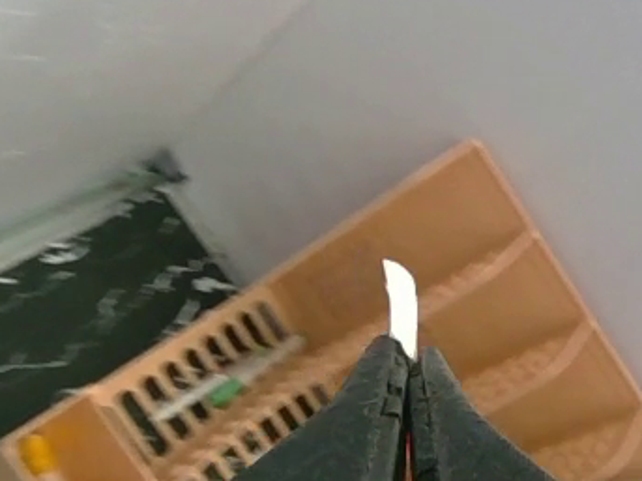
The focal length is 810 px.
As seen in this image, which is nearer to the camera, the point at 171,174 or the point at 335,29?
the point at 335,29

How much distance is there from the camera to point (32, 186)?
0.623m

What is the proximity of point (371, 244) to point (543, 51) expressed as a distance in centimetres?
20.3

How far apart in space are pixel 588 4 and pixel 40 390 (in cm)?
46.7

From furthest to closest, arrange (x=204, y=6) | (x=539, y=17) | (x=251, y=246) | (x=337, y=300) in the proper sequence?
(x=251, y=246) > (x=337, y=300) > (x=539, y=17) > (x=204, y=6)

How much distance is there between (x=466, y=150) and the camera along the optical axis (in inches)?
23.04

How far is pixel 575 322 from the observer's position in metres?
0.584

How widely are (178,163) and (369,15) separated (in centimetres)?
24.8

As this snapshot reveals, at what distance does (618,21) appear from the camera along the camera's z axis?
0.520m

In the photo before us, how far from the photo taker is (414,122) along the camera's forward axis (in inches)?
24.64

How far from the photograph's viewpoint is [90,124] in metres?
0.576

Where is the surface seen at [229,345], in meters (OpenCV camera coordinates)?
(-0.075, 0.090, 0.701)

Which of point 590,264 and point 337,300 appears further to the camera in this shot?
point 337,300

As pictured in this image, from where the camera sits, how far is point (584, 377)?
0.587 meters

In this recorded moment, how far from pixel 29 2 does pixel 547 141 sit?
1.162ft

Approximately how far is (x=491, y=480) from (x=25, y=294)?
1.943 feet

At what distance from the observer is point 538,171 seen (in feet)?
1.917

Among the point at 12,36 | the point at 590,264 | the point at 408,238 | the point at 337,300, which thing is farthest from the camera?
the point at 337,300

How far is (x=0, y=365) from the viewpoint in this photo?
591mm

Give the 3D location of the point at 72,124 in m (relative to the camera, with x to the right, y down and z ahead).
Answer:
(-0.161, -0.076, 0.555)

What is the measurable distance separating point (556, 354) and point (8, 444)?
0.362 metres

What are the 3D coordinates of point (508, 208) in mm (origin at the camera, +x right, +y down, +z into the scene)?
(139, -23, 587)

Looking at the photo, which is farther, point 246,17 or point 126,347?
point 126,347
